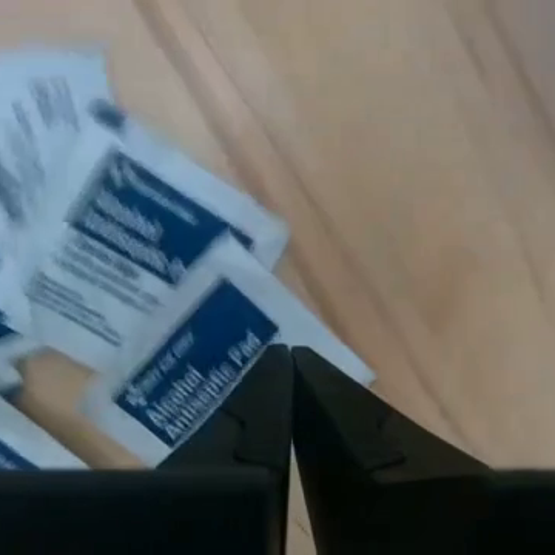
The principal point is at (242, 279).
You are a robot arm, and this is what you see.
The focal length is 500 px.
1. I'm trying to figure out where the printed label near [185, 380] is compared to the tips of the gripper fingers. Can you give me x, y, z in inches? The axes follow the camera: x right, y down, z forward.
(-0.9, 0.2, 0.2)
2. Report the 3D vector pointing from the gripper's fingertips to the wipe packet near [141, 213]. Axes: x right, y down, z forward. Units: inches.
(-1.3, -1.3, 0.0)
